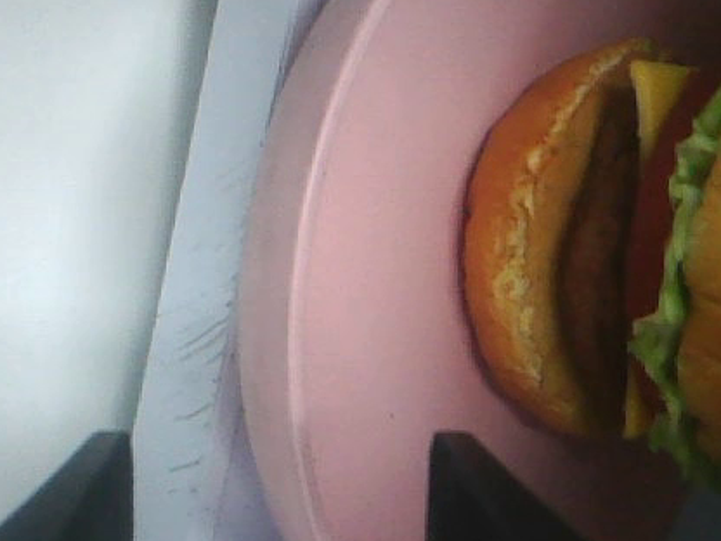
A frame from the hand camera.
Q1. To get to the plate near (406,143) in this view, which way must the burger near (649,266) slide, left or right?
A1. left

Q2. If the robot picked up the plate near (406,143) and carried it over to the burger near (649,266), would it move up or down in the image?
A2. down

